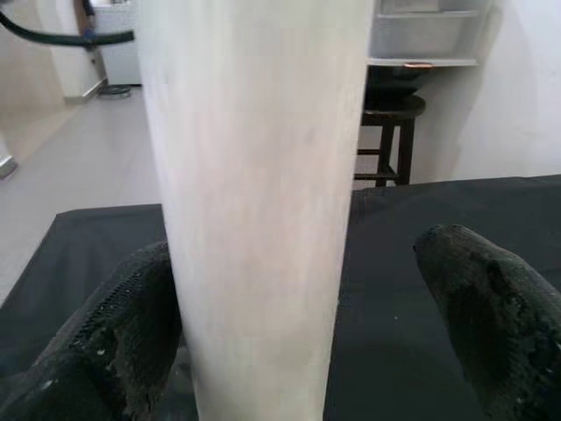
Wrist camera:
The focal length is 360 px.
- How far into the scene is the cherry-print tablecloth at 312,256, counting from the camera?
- not in view
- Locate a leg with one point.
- 264,220
